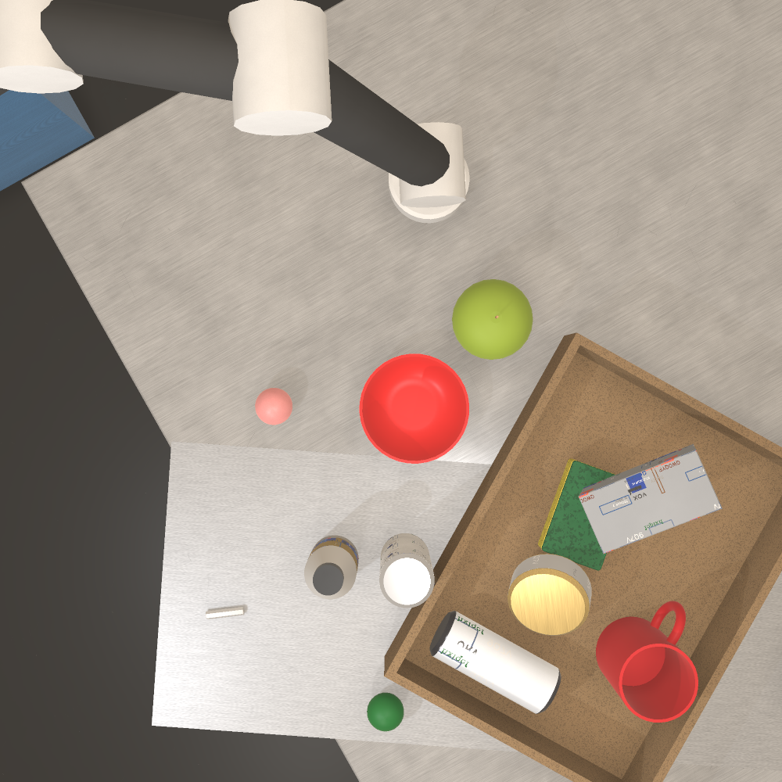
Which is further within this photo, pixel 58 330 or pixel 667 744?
pixel 58 330

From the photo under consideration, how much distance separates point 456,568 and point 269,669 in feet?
0.759

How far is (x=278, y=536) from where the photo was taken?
1096 mm

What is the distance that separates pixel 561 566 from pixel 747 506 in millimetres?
227

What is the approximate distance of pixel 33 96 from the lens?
1.526m

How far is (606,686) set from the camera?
3.591ft

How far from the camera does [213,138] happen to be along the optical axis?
1.091 meters

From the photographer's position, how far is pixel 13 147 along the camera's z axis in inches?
65.49

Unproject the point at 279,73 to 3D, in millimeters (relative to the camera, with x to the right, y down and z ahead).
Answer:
(-71, -202, 639)

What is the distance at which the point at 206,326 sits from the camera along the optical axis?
1.093 m

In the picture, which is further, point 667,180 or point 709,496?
point 667,180

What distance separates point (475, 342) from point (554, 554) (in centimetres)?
24.0

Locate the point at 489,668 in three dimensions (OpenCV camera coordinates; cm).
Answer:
(10.2, 28.7, 104.1)

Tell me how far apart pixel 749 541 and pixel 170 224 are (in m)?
0.717

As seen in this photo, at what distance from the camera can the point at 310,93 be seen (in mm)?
646

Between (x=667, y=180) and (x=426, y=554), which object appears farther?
(x=667, y=180)

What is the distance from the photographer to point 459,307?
40.78 inches
